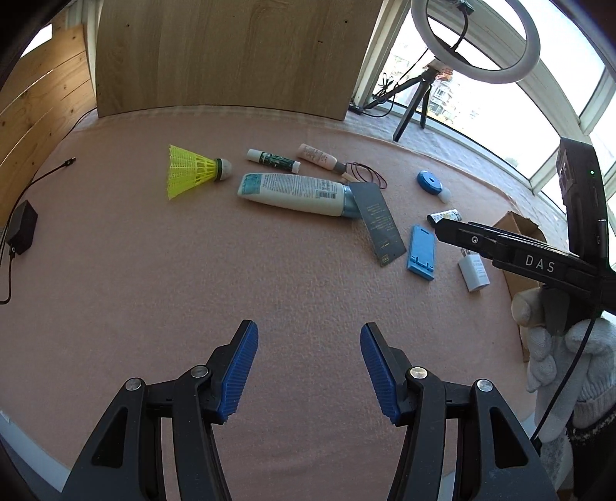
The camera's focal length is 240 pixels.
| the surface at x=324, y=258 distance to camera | 0.24 m |
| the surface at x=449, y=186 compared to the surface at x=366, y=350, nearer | the surface at x=366, y=350 |
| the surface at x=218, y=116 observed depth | 0.33 m |
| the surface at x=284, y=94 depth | 0.35 m |
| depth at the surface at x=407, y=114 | 0.38 m |
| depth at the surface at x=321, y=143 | 0.34 m |
